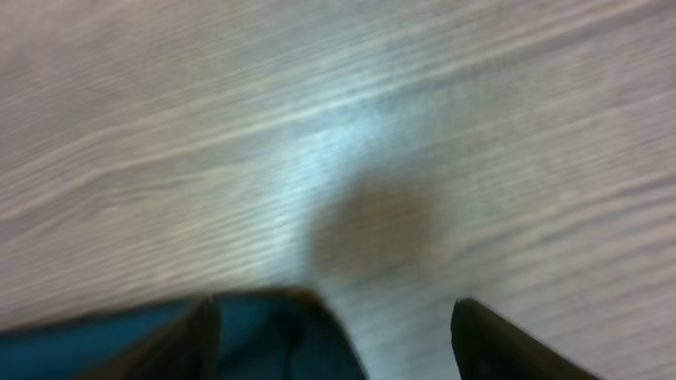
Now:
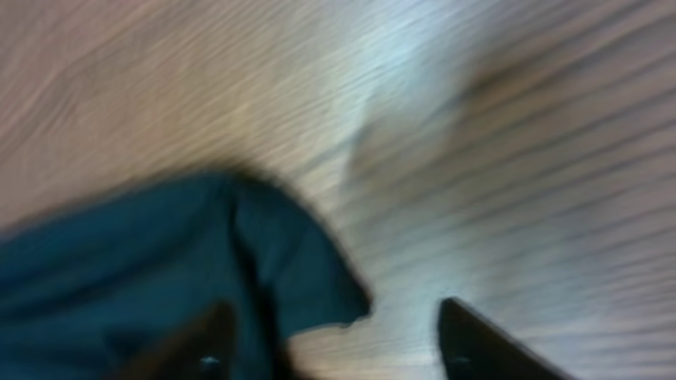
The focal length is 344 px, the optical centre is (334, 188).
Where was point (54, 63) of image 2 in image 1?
[92, 169]
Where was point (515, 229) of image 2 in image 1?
hidden
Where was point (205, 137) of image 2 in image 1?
[241, 255]
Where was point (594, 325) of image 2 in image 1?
out of view
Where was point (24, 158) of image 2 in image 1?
[3, 255]
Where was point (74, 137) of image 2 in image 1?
[85, 239]
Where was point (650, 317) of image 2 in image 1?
out of view
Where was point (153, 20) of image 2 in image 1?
[216, 152]
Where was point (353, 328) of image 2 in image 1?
out of view
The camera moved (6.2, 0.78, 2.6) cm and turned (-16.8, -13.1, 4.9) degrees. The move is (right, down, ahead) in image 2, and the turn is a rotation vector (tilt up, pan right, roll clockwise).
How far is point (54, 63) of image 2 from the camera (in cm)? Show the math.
Same point in image 1: (92, 169)
Lens distortion: small
Without the rotation = (92, 169) rotated by (16.8, 13.1, -4.9) degrees = (182, 88)
Parallax in x = 182 - 54 = 128 px
Pixels from centre = 182 - 334 = -152 px
Depth = (focal length * move right - pixels from centre * move ahead) / parallax = (344 * 6.2 - (-152) * 2.6) / 128 = (2132.8 - (-395.2)) / 128 = 2528 / 128 = 19.8 cm
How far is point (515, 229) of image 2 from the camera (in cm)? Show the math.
Same point in image 1: hidden, so can't triangulate
Depth by eye ≈ 14.6 cm
